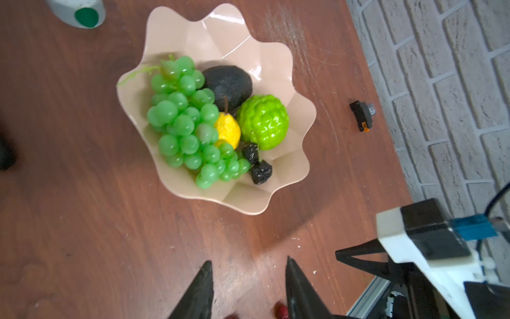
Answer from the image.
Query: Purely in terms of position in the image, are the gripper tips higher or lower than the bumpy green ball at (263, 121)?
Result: lower
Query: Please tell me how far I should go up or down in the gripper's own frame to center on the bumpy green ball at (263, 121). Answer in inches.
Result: up by 1.2 in
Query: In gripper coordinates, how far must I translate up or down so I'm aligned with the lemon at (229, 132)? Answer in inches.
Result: up by 0.8 in
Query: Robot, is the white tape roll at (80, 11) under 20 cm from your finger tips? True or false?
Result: false
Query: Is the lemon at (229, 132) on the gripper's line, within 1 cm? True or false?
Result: false
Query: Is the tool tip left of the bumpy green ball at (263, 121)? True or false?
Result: true
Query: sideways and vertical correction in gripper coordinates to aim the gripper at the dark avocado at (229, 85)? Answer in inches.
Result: left by 1.0 in, then up by 2.7 in
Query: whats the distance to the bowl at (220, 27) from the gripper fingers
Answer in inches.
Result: 11.2 in
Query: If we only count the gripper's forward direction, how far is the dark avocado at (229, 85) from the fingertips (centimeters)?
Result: 18.7 cm
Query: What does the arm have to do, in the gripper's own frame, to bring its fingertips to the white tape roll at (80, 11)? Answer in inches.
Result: left by 7.5 in, then up by 5.6 in, then forward by 7.7 in
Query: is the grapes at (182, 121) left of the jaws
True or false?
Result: true
